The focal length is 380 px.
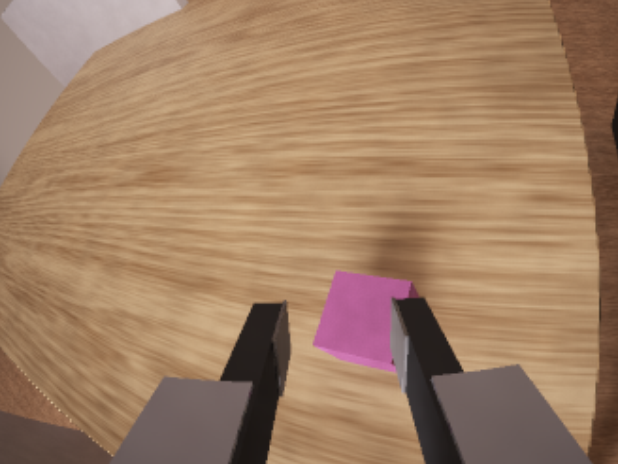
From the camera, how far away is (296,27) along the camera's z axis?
548mm

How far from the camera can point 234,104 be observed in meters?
0.499

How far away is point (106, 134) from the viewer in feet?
2.149

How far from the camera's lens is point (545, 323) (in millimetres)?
219

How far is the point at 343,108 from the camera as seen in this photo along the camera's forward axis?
0.402m

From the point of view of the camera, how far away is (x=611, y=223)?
36.75 inches

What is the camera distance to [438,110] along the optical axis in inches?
13.64

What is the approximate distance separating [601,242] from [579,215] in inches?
38.16

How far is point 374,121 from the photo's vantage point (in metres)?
0.374

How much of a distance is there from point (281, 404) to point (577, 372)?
21.2 cm

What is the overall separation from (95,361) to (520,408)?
448 mm

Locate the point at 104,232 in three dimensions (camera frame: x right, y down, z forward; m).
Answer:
(-0.287, 0.005, 0.488)

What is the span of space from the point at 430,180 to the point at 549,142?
0.371 ft

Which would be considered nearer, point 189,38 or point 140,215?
point 140,215

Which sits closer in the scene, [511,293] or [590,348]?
[590,348]

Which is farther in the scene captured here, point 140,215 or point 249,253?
point 140,215

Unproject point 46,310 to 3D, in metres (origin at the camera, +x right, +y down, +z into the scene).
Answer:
(-0.392, 0.120, 0.472)
